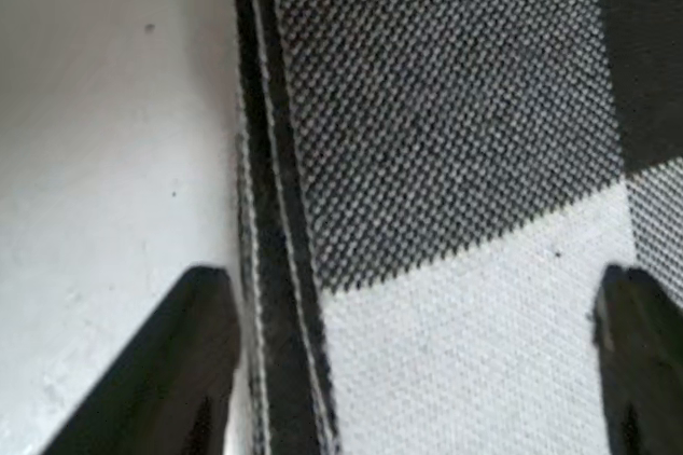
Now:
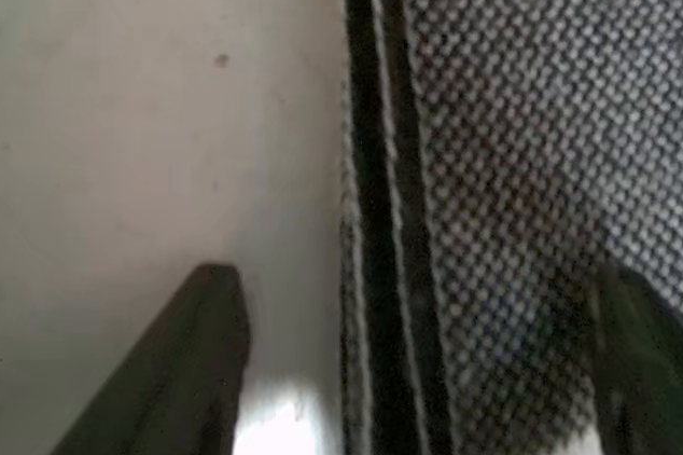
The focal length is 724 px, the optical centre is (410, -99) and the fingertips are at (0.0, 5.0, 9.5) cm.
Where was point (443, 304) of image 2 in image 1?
[303, 175]
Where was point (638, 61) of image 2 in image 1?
[437, 13]
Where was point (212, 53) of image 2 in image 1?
[142, 23]
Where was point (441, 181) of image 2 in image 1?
[299, 92]
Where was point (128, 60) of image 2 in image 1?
[82, 27]
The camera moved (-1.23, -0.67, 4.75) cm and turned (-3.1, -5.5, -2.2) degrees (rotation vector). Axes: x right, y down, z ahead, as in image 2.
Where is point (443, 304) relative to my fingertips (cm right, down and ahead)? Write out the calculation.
In image 1: (303, 175)
Lens distortion: small
Without the rotation = (303, 175) rotated by (3.1, 5.5, 2.2) degrees = (365, 126)
Parallax in y = 126 - 304 = -178 px
Pixels from centre = 126 - (-99) = 225 px
Depth = (focal length * move down - pixels from centre * move ahead) / parallax = (724 * (-0.67) - 225 * 4.75) / (-178) = (-485.08 - 1068.75) / (-178) = -1553.83 / (-178) = 8.7 cm
Right of the camera: about 0.4 cm
Down from the camera: about 4.6 cm
From the fingertips = (right, down, depth) - fingertips = (0.4, 4.6, 8.7) - (0.0, 5.0, 9.5) = (0.4, -0.4, -0.8) cm
Would closing now pinch that exact spot? yes
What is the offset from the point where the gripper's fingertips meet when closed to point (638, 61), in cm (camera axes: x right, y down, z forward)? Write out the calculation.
In image 1: (437, 13)
Lens distortion: small
Without the rotation = (437, 13) rotated by (3.1, 5.5, 2.2) degrees = (503, -24)
Parallax in x = 503 - 638 = -135 px
Pixels from centre = 503 - 410 = 93 px
Depth = (focal length * move right - pixels from centre * move ahead) / parallax = (724 * (-1.23) - 93 * 4.75) / (-135) = (-890.52 - 441.75) / (-135) = -1332.27 / (-135) = 9.9 cm
Right of the camera = (x - centre x) * depth / focal length = (638 - 410) * 9.9 / 724 = 3.1 cm
Down from the camera = (y - centre y) * depth / focal length = (61 - (-99)) * 9.9 / 724 = 2.2 cm
From the fingertips = (right, down, depth) - fingertips = (3.1, 2.2, 9.9) - (0.0, 5.0, 9.5) = (3.1, -2.8, 0.4) cm
Would closing now pinch that exact spot? no
